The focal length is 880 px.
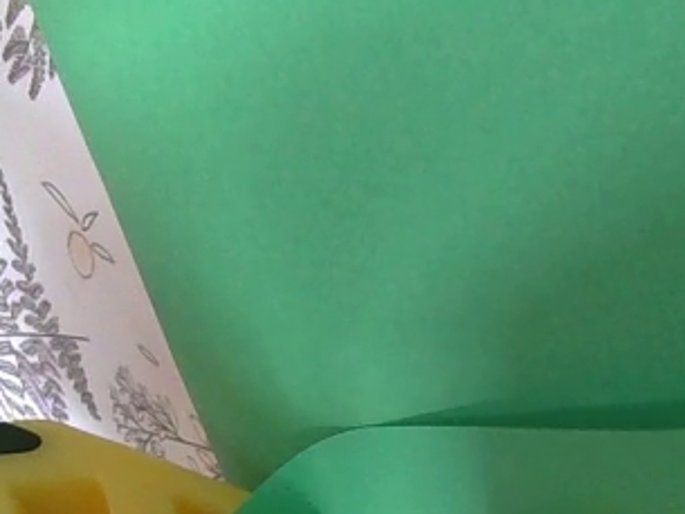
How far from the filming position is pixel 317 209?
93 millimetres

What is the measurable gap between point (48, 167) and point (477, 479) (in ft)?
0.308

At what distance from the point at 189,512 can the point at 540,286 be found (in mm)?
60

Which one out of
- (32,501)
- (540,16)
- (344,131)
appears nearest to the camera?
(540,16)

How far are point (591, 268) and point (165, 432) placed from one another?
0.301 ft

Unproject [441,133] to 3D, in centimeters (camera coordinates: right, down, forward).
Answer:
(0.9, -1.1, 7.7)

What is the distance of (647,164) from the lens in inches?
2.43

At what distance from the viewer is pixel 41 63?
0.140 meters

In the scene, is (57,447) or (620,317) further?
(57,447)

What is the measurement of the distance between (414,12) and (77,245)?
8.9 centimetres

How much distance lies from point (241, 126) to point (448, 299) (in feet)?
0.106

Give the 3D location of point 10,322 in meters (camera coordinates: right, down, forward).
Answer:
(-0.065, 0.013, 0.185)

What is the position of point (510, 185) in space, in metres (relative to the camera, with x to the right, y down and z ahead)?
(0.014, -0.006, 0.072)

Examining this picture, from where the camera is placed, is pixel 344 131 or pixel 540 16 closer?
pixel 540 16

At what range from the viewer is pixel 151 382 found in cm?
14.1

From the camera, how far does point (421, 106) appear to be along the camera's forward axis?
7.8 centimetres

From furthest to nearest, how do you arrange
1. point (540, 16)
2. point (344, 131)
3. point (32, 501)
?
point (32, 501), point (344, 131), point (540, 16)

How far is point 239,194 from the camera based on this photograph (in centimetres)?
10.3

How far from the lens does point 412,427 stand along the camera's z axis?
0.090 metres

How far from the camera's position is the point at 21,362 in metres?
0.186

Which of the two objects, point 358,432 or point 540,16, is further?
point 358,432

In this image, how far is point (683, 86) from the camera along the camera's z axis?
0.190 ft
